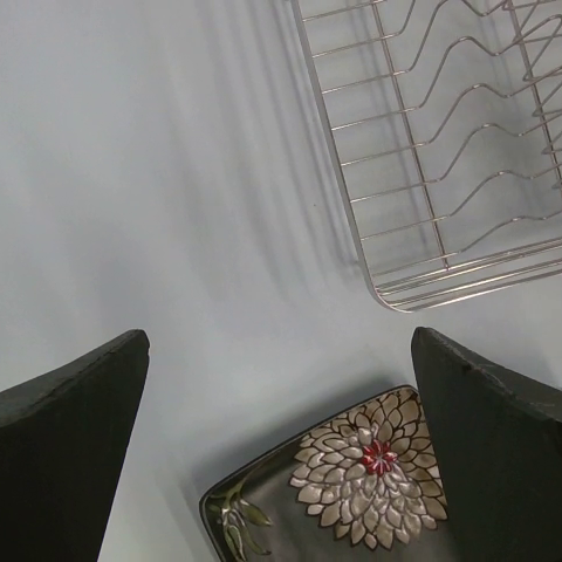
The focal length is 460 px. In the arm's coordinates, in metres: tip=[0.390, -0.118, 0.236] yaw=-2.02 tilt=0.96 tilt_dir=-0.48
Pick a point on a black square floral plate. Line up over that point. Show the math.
Black square floral plate: at (351, 491)
Spot straight below the gripper: (273, 327)
Gap right in the image ≈ 0.062 m
Gap up in the image ≈ -0.130 m
Image right, in the arm's axes = (cos(yaw), sin(yaw)) = (cos(-2.02), sin(-2.02)) = (-0.434, -0.901)
Image up, in the arm's axes = (-sin(yaw), cos(yaw)) = (0.901, -0.434)
Move = gap right × image right + gap up × image up = 0.062 × (-0.434, -0.901) + (-0.130) × (0.901, -0.434) = (-0.144, 0.001) m
Target = tip + move = (0.390, -0.118) + (-0.144, 0.001) = (0.246, -0.117) m
Distance to move = √((-0.144)² + 0.001²) = 0.144 m
Lined up before the move (within 0.02 m)? 0.144 ≥ 0.02, so no
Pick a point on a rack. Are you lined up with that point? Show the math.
Rack: at (488, 125)
Spot straight below the gripper: (273, 327)
Gap right in the image ≈ 0.182 m
Gap up in the image ≈ 0.166 m
Image right, in the arm's axes = (cos(yaw), sin(yaw)) = (cos(-2.02), sin(-2.02)) = (-0.434, -0.901)
Image up, in the arm's axes = (-sin(yaw), cos(yaw)) = (0.901, -0.434)
Move = gap right × image right + gap up × image up = 0.182 × (-0.434, -0.901) + 0.166 × (0.901, -0.434) = (0.071, -0.236) m
Target = tip + move = (0.390, -0.118) + (0.071, -0.236) = (0.461, -0.354) m
Distance to move = √(0.071² + (-0.236)²) = 0.246 m
Lined up (within 0.02 m)? 0.246 ≥ 0.02, so no
